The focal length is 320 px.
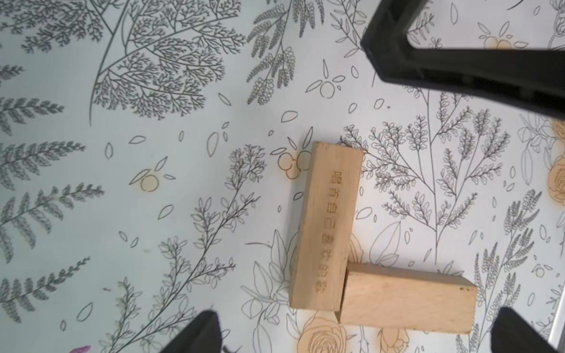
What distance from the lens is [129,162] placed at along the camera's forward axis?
166 millimetres

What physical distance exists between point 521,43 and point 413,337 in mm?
177

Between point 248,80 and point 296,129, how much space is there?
33mm

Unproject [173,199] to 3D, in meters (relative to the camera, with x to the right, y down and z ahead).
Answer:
(-0.048, 0.009, 0.169)

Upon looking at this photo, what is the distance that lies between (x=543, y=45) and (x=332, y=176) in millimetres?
158

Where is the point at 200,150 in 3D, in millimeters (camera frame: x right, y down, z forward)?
(-37, -13, 167)

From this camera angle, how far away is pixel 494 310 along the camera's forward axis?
0.182 metres

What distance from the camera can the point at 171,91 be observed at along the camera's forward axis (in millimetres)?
164

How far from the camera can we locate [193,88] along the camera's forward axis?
16.4 cm

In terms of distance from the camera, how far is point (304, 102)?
167 millimetres

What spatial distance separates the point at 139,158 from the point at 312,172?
0.260 ft

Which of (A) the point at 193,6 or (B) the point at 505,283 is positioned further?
(B) the point at 505,283

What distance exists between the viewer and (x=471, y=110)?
0.560 ft

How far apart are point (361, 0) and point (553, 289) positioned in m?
0.205

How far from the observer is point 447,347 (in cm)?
18.3

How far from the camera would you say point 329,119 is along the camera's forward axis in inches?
6.62

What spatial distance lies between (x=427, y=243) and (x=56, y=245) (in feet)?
0.584

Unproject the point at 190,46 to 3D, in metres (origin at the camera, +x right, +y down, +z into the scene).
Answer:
(-0.042, -0.059, 0.162)

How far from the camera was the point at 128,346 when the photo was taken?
0.174 metres
